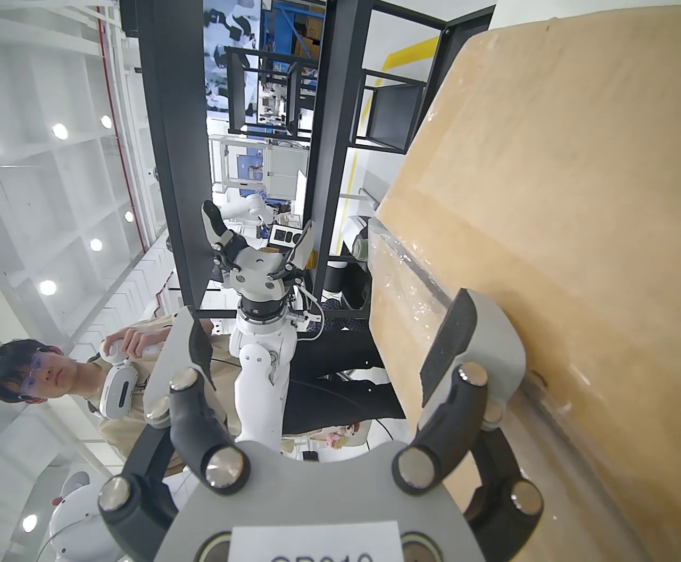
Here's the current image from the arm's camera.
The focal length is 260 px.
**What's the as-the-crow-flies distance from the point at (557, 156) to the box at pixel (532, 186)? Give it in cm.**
1.4 cm

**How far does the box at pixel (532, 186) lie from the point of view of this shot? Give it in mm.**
107 mm

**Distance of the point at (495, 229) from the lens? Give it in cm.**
12.5 cm

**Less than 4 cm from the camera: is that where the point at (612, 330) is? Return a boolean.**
False

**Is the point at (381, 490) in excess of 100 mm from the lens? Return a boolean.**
False

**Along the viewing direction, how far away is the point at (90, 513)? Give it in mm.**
337 mm

